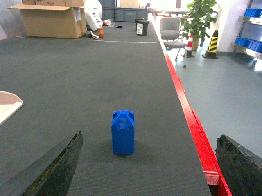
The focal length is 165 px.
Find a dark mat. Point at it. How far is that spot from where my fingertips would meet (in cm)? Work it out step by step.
Where the fingertips would meet: pixel (148, 138), depth ≈ 10.1 cm
Dark mat: pixel (82, 81), depth ≈ 68.3 cm
Ahead = object depth - fingertip depth = 68.3 - 10.1 = 58.2 cm
Right of the fingertips ≈ -22.4 cm
Down from the fingertips ≈ -10.5 cm
Distance = √(ahead² + right² + down²) = √(58.2² + (-22.4)² + (-10.5)²) = 63.2 cm
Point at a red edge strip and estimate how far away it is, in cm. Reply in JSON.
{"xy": [184, 110], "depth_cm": 51.2}
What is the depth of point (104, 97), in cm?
56.8
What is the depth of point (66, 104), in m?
0.52
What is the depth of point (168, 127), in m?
0.43
